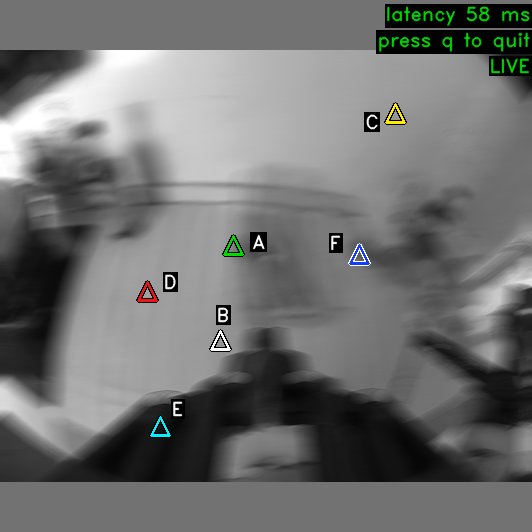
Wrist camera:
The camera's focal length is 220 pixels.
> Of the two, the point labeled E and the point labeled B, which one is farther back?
point labeled B
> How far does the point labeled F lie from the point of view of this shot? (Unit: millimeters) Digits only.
418
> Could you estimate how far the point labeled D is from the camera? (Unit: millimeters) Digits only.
322
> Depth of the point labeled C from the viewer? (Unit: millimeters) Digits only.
257
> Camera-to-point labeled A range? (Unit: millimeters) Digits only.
390
